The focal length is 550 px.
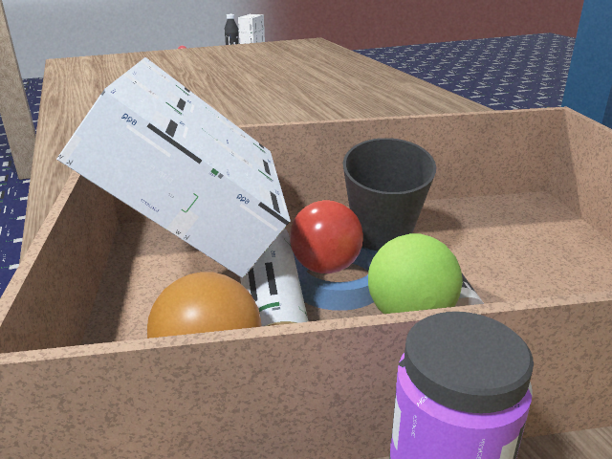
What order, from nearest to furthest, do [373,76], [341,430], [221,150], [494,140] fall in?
1. [341,430]
2. [221,150]
3. [494,140]
4. [373,76]

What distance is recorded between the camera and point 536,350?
1.190ft

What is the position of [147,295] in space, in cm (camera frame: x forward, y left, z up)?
(56.2, 16.1, -6.7)

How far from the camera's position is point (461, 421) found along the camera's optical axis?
252 mm

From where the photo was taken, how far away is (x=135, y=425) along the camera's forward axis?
34.1 cm

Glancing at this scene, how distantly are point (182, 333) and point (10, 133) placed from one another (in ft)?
8.081

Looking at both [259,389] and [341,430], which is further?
[341,430]

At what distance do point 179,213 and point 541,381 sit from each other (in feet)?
0.939

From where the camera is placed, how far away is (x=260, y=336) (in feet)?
1.061

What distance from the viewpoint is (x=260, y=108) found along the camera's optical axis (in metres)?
1.148

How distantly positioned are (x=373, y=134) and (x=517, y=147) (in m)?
0.201

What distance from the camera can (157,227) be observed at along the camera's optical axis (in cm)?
68.9

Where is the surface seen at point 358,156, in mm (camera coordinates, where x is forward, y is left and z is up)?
(575, -54, 76)

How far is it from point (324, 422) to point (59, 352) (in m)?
0.171

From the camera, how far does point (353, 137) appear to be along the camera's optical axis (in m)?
0.690

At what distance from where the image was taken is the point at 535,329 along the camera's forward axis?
353mm

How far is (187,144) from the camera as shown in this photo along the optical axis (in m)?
0.409

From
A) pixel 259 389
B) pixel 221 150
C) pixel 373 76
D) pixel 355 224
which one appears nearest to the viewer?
pixel 259 389

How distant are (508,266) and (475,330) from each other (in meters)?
0.350

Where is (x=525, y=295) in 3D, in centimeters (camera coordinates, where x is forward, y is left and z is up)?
(55.6, -22.1, -6.6)

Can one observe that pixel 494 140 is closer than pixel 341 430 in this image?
No

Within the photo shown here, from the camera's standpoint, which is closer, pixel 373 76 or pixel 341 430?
pixel 341 430

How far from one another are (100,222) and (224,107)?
0.606 metres
